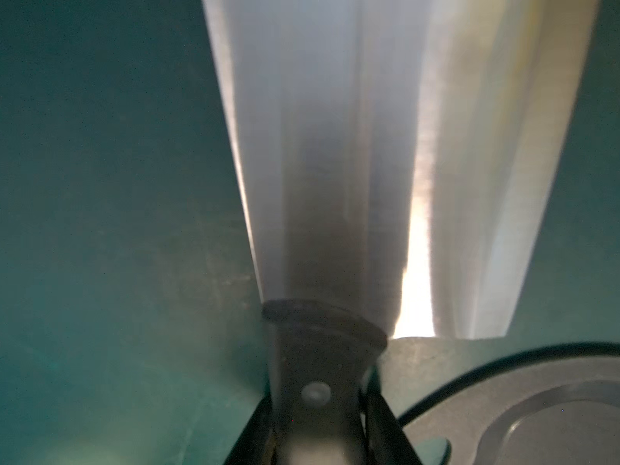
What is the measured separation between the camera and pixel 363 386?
8.0 centimetres

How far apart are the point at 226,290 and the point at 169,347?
0.031 m

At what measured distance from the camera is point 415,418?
91mm

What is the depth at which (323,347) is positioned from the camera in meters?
0.068

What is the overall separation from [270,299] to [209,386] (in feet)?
0.153

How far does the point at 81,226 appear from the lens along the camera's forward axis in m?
0.071

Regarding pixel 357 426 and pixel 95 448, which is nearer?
pixel 357 426

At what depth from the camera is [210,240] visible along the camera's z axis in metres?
0.070

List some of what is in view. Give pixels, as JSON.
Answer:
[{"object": "knife", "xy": [402, 161]}]

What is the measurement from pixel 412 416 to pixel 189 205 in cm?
10.0

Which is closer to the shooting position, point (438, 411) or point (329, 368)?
point (329, 368)

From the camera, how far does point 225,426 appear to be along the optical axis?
0.100m

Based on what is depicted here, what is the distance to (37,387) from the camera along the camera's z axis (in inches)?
3.81

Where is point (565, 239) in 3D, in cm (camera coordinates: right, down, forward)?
(6.5, 0.2, 6.2)

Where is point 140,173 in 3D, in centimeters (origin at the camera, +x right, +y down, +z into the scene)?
(-3.9, -1.3, 6.4)

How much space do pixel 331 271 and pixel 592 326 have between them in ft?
0.266

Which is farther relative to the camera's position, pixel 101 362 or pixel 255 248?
pixel 101 362

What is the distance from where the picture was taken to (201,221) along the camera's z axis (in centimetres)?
6.8
